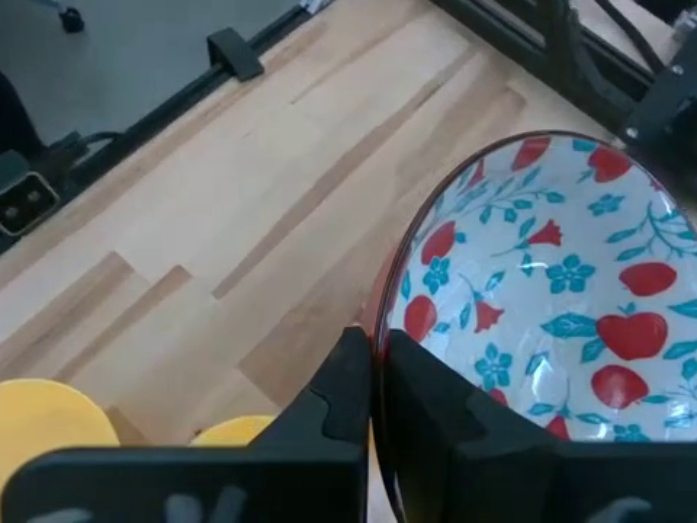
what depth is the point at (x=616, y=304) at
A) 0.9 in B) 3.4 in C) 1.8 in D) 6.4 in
D
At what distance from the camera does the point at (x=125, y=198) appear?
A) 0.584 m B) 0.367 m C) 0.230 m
B
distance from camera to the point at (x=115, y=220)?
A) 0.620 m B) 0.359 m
B
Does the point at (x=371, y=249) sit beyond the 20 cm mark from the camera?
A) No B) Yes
B
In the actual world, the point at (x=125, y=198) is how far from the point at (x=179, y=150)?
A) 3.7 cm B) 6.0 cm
B
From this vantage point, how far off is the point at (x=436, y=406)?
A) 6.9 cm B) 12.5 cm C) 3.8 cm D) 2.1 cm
A
